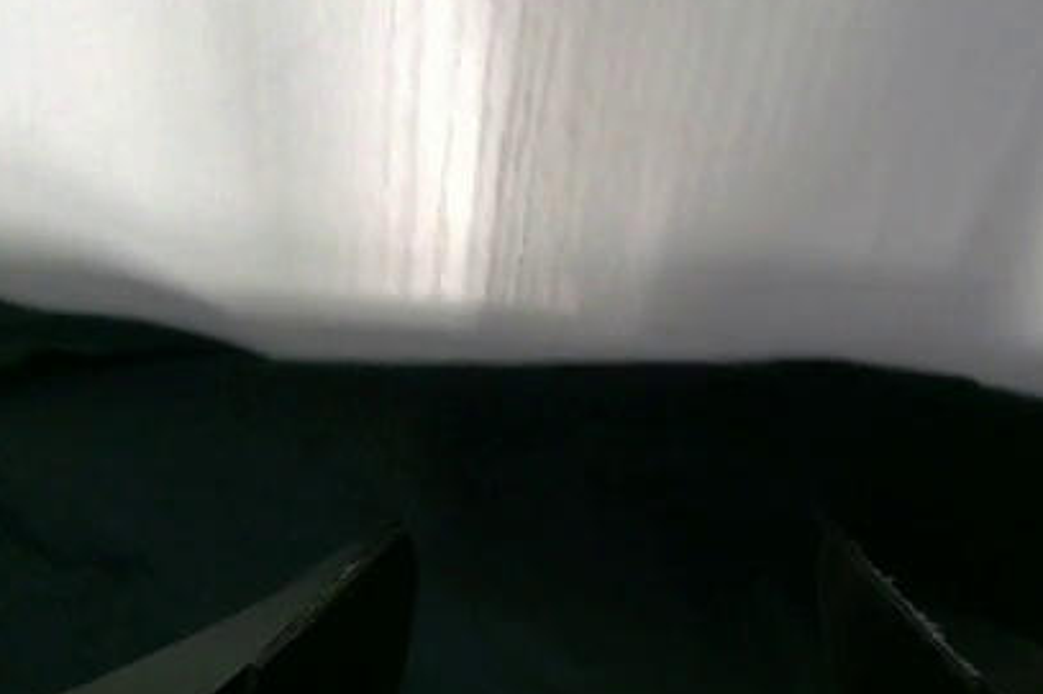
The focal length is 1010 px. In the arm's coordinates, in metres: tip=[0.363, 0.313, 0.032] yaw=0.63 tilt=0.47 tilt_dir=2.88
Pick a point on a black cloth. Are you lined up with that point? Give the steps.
Black cloth: pixel (598, 472)
Going straight down, the gripper lands at: (633, 496)
Error right in the picture ≈ -0.006 m
Error up in the picture ≈ 0.003 m
Picture right, in the arm's axes = (cos(yaw), sin(yaw)) = (cos(0.63), sin(0.63)) = (0.808, 0.589)
Picture up, in the arm's axes = (-sin(yaw), cos(yaw)) = (-0.589, 0.808)
Move = error right × picture right + error up × picture up = -0.006 × (0.808, 0.589) + 0.003 × (-0.589, 0.808) = (-0.007, -0.001) m
New position = tip + move = (0.363, 0.313) + (-0.007, -0.001) = (0.356, 0.312) m
Distance to move = √((-0.007)² + (-0.001)²) = 0.007 m
Lined up (within 0.02 m)? 0.007 < 0.02, so yes
